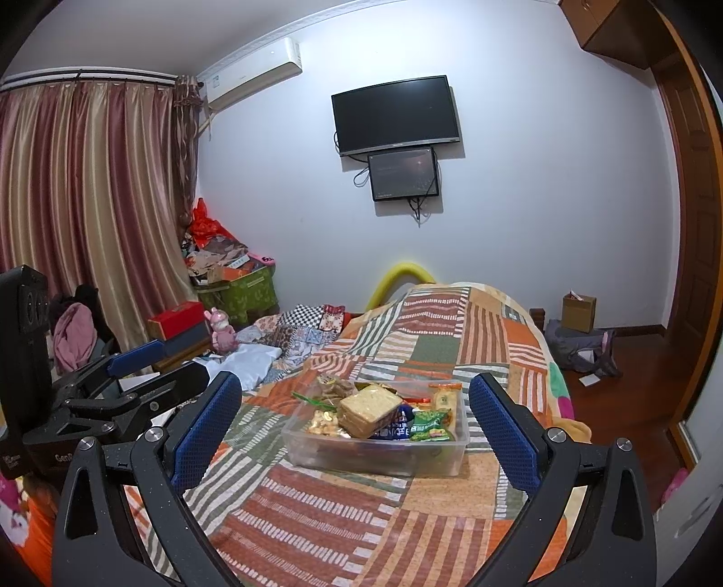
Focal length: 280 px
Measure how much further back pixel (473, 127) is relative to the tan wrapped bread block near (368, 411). 0.96 metres
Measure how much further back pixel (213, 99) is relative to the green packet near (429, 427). 1.26 metres
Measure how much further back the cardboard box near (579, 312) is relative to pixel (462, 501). 0.88 metres
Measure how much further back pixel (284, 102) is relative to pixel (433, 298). 0.76 metres
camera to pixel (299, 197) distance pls 1.82 metres
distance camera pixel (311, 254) 1.93 metres
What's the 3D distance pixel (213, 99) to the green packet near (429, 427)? 2.50 metres
